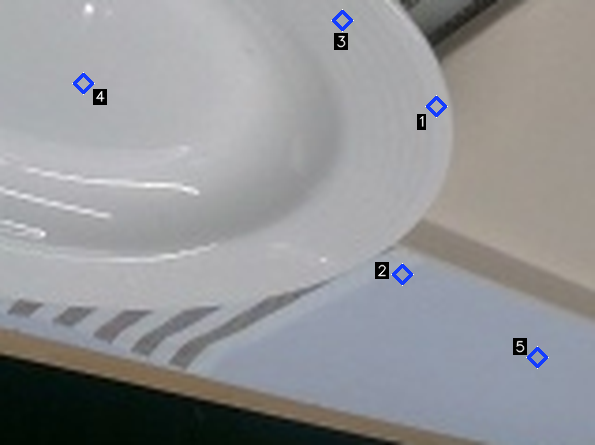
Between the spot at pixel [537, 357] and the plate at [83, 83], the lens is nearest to the plate at [83, 83].
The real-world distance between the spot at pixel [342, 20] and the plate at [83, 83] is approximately ten centimetres.
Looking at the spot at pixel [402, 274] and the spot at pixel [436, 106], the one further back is the spot at pixel [402, 274].
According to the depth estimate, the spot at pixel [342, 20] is eighteen centimetres from the camera.
